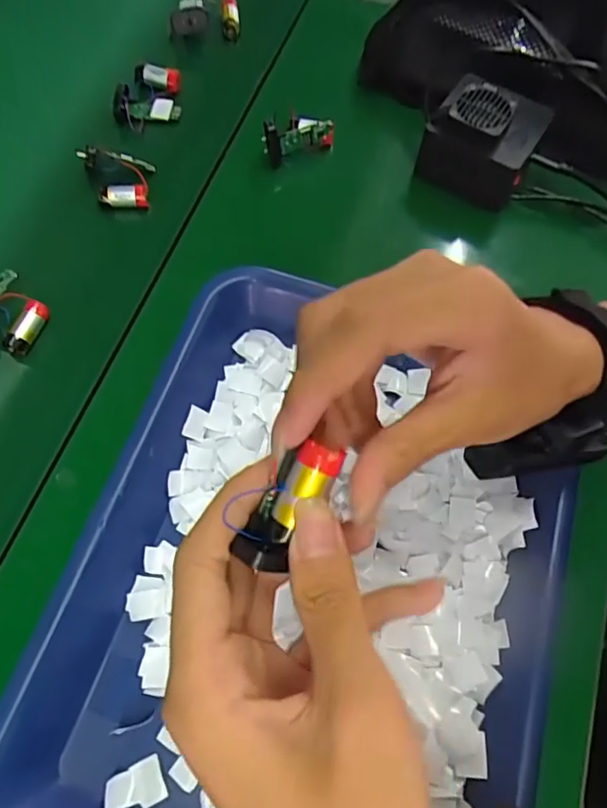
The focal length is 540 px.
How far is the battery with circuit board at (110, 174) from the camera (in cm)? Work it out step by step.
Edges: (85, 170), (155, 170)
True span: about 5.3 cm
Span in the image = 155 - 85 = 70 px
Distance from the camera = focal length * true span / span in the image = 540 * 5.3 / 70 = 40.9 cm
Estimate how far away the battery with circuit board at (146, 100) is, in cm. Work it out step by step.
Edges: (112, 108), (181, 108)
True span: about 5.7 cm
Span in the image = 181 - 112 = 69 px
Distance from the camera = focal length * true span / span in the image = 540 * 5.7 / 69 = 44.6 cm
